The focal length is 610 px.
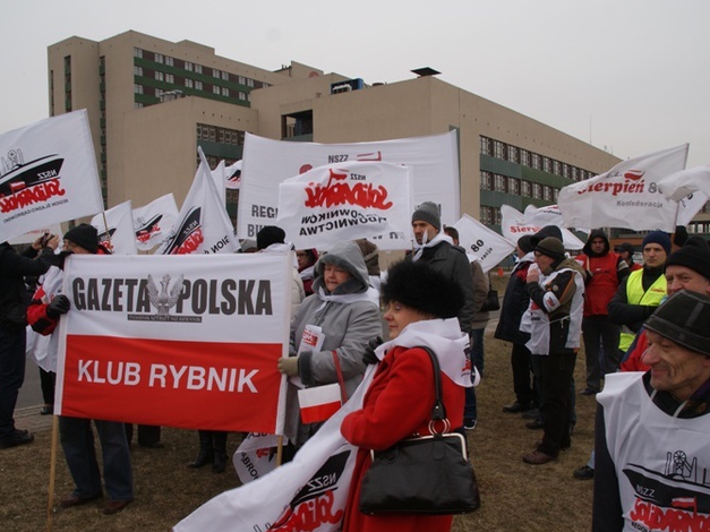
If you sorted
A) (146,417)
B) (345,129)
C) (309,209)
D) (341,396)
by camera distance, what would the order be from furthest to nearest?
(345,129), (309,209), (146,417), (341,396)

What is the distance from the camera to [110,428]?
15.2 ft

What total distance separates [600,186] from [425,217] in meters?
2.62

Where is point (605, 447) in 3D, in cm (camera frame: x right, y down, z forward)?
(92, 67, 222)

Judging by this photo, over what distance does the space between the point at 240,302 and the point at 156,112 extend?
66325mm

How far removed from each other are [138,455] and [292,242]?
2554mm

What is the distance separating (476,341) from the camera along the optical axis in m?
7.75

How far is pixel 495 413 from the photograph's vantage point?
7291 millimetres

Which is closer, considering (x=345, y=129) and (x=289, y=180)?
(x=289, y=180)

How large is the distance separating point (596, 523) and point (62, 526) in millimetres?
3785

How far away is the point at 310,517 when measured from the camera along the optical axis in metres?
2.93

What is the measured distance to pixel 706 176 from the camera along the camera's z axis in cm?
574

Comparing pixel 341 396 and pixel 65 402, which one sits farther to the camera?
pixel 65 402

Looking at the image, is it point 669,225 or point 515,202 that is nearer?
point 669,225

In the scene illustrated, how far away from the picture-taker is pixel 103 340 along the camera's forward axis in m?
4.45

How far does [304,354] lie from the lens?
152 inches

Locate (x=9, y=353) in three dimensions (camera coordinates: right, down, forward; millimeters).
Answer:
(-3456, 877, 6224)

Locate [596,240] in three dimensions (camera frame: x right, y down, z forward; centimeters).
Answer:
(334, -35, 832)

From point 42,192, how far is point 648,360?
4900mm

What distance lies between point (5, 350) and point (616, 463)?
600 centimetres

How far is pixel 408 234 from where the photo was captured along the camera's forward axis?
620cm

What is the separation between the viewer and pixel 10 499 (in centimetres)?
495

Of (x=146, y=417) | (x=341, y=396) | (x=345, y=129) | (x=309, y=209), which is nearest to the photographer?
(x=341, y=396)
